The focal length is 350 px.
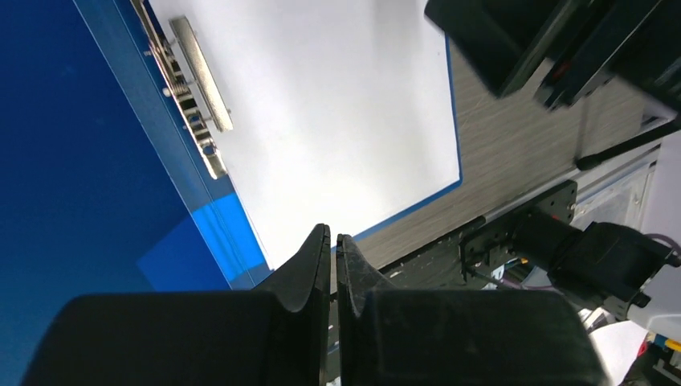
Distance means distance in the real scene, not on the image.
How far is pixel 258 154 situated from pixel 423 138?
0.158 m

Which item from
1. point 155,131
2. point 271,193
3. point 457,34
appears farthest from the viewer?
point 271,193

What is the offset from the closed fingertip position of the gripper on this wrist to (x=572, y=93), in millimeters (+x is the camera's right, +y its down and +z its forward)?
(107, -63, 5)

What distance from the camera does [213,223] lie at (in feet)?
0.877

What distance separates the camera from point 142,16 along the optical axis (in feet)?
0.659

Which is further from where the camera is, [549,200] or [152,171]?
[549,200]

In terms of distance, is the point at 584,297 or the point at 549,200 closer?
the point at 584,297

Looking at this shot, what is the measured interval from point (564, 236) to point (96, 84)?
455mm

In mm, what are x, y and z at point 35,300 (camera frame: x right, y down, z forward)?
(-206, 72, 232)

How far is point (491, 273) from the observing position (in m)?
0.454

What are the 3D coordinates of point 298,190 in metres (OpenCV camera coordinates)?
(-0.035, -0.003, 0.290)

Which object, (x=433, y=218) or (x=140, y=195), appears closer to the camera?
(x=140, y=195)

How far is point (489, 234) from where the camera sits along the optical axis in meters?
0.418

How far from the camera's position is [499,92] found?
0.176 metres

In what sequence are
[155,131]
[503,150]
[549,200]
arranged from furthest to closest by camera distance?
[549,200] → [503,150] → [155,131]

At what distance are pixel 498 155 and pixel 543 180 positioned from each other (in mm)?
104

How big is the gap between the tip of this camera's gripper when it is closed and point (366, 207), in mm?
181

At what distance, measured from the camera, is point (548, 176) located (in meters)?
0.447

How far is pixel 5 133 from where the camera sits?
0.638 ft

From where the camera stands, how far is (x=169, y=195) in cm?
24.5

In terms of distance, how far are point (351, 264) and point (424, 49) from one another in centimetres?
25.3

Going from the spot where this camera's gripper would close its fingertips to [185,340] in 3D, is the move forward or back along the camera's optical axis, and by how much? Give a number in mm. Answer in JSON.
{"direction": "back", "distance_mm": 118}

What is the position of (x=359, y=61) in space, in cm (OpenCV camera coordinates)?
(1.5, -10.5, 27.4)

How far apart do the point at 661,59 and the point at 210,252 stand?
287 mm

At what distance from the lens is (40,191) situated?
211mm

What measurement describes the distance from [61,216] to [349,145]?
0.210m

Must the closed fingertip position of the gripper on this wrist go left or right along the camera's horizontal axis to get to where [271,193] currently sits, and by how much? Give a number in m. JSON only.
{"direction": "left", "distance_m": 0.052}
